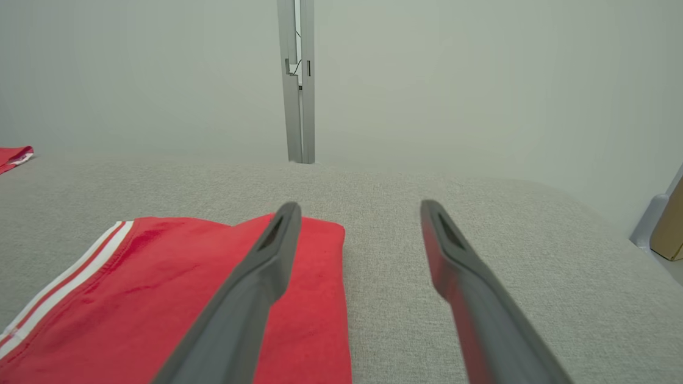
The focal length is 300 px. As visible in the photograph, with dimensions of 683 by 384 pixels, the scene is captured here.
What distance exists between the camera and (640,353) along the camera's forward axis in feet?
0.744

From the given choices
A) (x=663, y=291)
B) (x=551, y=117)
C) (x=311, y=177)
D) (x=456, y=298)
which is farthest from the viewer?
(x=551, y=117)

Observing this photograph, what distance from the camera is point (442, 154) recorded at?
788 millimetres

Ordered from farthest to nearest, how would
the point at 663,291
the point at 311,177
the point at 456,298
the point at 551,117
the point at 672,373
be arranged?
the point at 551,117, the point at 311,177, the point at 663,291, the point at 672,373, the point at 456,298

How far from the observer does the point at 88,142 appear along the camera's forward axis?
0.887m

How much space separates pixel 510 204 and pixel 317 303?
0.335m

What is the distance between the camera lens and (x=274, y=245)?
8.9 centimetres

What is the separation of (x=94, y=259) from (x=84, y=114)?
2.820ft

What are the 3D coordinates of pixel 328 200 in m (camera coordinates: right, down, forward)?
(-0.017, 0.012, 0.397)

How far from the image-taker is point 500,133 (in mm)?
746

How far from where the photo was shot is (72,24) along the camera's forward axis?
2.379 feet

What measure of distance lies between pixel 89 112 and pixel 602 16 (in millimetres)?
1304

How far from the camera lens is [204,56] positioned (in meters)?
0.734

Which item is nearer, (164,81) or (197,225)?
(197,225)

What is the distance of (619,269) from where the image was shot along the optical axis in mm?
313

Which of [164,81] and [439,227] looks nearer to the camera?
[439,227]

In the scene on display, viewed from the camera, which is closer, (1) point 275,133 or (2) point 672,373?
(2) point 672,373

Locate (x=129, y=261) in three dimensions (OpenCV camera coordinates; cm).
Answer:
(-16.6, 5.5, 23.7)

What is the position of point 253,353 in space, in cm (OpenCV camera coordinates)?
(-2.1, 3.8, 7.1)

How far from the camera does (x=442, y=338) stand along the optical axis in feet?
0.769

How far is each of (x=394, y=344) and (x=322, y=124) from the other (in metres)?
0.634

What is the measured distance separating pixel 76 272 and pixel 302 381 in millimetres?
185

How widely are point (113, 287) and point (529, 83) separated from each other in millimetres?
828
